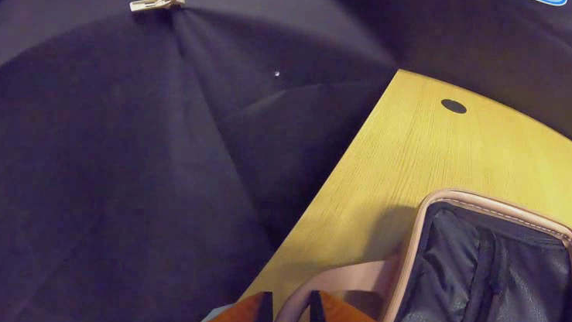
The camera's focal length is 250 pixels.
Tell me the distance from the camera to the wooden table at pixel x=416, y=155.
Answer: It's roughly 0.296 m from the lens.
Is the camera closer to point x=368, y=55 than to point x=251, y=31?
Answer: No.
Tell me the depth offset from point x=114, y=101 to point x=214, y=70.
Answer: 0.111 m, approximately.
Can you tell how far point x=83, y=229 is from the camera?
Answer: Its depth is about 0.276 m.
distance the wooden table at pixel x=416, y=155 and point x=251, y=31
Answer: About 0.360 m, straight-line.
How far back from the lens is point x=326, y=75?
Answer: Point x=326, y=75 sits about 0.517 m away.
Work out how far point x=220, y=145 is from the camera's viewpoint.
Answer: It's roughly 0.435 m from the lens.
